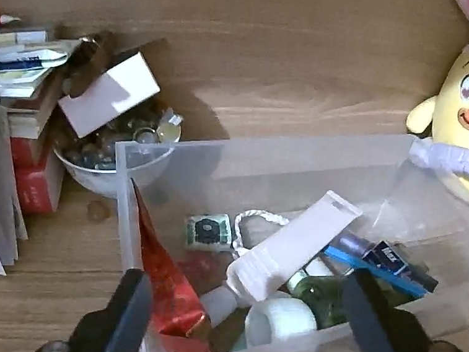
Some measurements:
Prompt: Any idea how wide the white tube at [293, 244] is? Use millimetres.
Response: 32 millimetres

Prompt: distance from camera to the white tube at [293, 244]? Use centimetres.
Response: 26.0 centimetres

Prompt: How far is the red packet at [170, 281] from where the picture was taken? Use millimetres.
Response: 191 millimetres

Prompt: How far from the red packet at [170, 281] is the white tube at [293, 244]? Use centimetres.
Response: 10.0 centimetres

